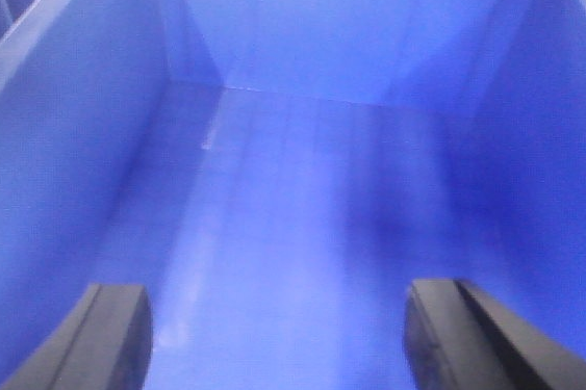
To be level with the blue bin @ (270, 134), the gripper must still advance 36 centimetres.
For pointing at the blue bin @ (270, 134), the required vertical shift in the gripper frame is down.
